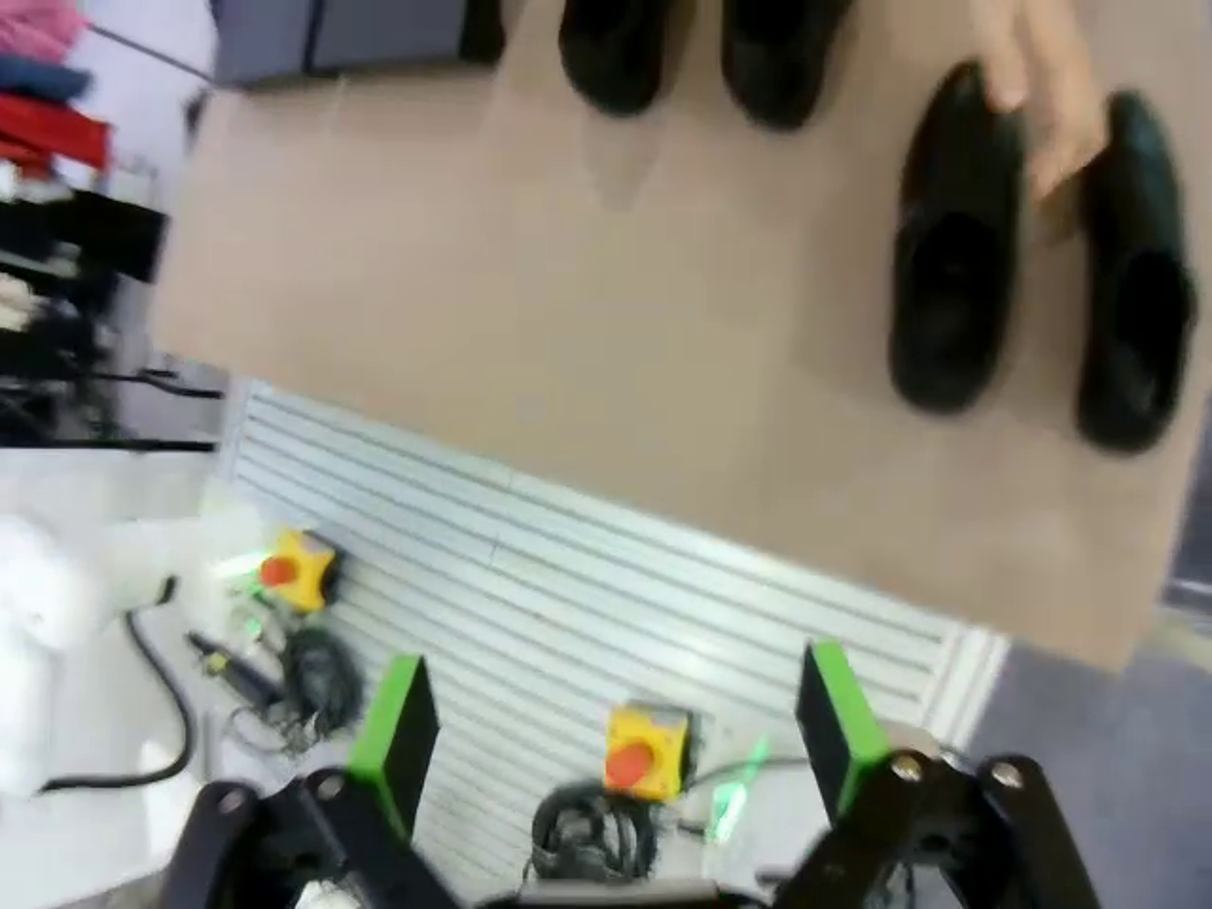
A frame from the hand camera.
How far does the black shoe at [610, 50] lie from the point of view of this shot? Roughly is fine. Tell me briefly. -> Approximately 45 centimeters.
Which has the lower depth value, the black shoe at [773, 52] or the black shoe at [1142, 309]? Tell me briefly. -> The black shoe at [1142, 309] is nearer the lens.
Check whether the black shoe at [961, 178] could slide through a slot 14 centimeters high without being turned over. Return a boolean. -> True
